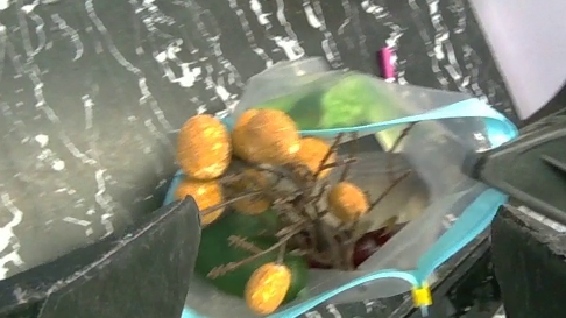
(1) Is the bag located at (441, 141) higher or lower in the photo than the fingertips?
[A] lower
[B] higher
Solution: B
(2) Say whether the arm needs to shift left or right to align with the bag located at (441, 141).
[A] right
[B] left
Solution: A
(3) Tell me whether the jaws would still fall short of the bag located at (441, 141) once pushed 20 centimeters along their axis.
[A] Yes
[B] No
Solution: B
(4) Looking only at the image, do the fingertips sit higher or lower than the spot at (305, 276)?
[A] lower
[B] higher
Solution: B
